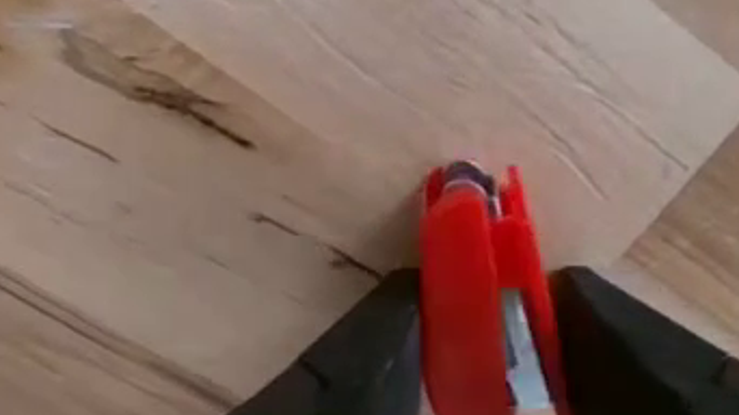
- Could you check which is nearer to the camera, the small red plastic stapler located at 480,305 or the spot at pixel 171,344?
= small red plastic stapler located at 480,305
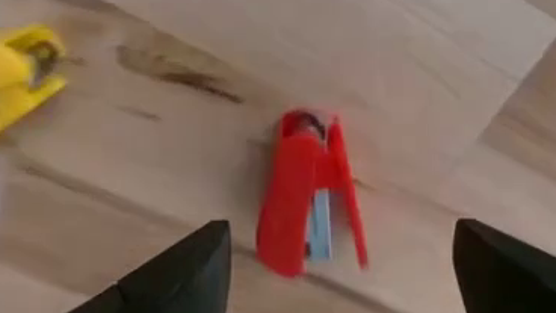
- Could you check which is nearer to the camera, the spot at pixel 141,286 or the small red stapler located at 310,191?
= spot at pixel 141,286
